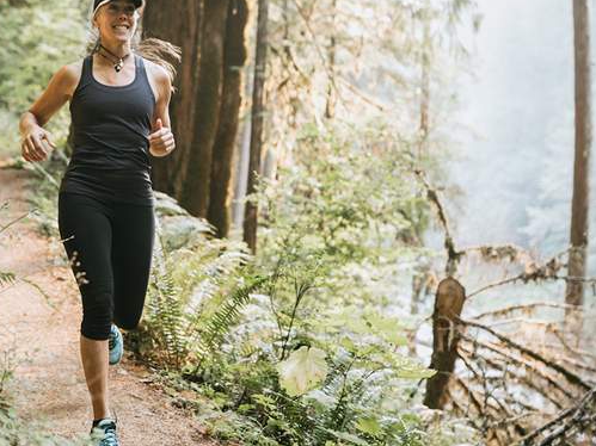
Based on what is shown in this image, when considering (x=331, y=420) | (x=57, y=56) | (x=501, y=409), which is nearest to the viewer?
(x=331, y=420)

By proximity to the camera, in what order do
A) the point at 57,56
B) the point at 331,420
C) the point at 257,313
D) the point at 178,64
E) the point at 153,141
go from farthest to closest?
the point at 57,56, the point at 178,64, the point at 257,313, the point at 331,420, the point at 153,141

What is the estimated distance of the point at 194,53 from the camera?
9477mm

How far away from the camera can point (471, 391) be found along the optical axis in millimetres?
7133

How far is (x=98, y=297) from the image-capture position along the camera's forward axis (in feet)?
10.8

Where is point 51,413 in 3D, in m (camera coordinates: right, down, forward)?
(-1.50, 1.17, 3.89)

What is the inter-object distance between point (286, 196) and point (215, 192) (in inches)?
82.8

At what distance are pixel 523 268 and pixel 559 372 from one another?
1.37 metres

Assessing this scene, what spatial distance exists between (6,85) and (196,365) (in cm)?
1773

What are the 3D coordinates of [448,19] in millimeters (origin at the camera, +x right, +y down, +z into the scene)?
(2336, -3187, 10555)

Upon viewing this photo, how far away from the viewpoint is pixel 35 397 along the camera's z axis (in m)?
3.97

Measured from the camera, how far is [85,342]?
11.0 feet

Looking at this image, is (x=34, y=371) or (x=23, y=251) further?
(x=23, y=251)

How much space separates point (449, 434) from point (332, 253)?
569 cm

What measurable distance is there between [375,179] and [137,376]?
26.7 ft

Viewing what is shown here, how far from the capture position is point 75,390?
4.34 meters

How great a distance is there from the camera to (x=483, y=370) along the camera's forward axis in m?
6.53

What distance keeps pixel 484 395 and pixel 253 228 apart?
4.82 metres

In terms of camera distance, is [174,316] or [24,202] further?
[24,202]

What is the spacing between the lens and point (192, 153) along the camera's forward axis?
375 inches

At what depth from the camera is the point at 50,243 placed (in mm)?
8038

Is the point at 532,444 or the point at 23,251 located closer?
the point at 532,444

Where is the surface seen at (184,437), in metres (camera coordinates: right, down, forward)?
(-0.71, 1.35, 4.07)
